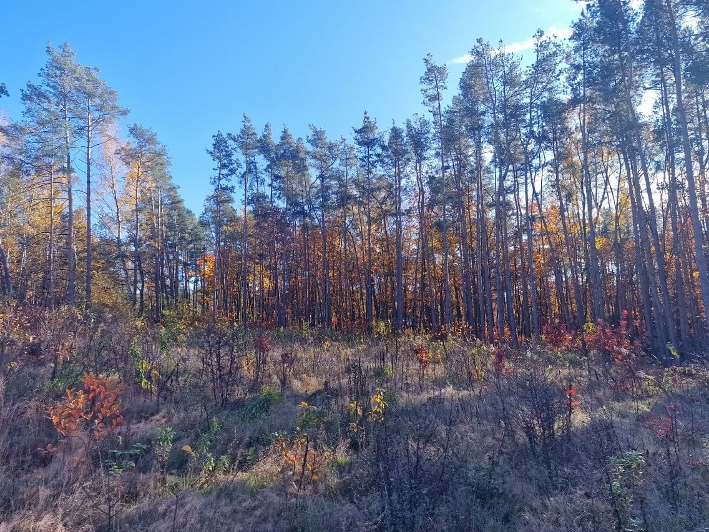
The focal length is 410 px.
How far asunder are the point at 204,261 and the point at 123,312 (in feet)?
95.1

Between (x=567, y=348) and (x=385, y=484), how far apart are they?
12.5 m

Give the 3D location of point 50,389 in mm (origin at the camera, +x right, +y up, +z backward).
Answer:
(-4155, -1686, -5557)

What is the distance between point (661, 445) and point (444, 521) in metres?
3.36

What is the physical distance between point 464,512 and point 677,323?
24.7 m

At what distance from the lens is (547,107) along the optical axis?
57.0 ft

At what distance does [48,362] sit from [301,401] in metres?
4.06

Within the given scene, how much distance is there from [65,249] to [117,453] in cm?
2702

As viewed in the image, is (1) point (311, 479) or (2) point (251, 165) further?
(2) point (251, 165)

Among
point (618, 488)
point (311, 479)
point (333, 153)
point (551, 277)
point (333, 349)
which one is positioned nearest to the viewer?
point (618, 488)

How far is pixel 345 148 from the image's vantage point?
25.5 metres

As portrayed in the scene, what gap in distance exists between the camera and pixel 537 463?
180 inches

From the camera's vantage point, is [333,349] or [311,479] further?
[333,349]

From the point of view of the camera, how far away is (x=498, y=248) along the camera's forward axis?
20304mm

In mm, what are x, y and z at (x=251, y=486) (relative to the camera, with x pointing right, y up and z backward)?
(-1042, -2217, -4088)

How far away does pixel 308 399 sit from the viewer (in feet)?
22.8

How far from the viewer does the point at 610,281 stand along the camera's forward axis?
30928mm

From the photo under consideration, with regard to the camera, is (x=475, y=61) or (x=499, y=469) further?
(x=475, y=61)

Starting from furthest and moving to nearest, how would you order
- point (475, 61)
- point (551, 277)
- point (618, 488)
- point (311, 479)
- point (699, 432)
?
point (551, 277) > point (475, 61) > point (699, 432) > point (311, 479) > point (618, 488)

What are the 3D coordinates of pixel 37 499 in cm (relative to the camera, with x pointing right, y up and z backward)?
(-270, -199, -345)

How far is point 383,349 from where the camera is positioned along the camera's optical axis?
402 inches

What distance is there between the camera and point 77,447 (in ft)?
14.5

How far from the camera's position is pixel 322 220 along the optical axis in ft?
83.2
